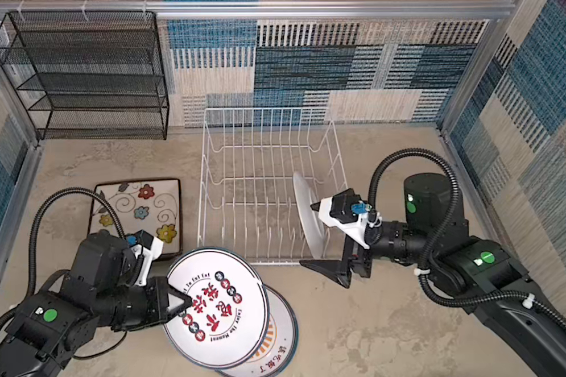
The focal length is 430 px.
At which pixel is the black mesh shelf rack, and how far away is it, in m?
(79, 75), 1.117 m
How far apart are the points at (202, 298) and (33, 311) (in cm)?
29.4
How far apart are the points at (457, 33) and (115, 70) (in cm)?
85.2
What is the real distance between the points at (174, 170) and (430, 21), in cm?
72.4
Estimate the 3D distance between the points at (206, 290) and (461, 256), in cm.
39.8
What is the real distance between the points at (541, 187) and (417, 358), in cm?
44.5
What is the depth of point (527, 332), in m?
0.466
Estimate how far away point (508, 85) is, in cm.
100.2
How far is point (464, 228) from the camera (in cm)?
55.7
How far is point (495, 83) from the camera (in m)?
1.046
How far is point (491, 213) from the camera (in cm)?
107.5
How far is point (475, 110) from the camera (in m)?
1.131
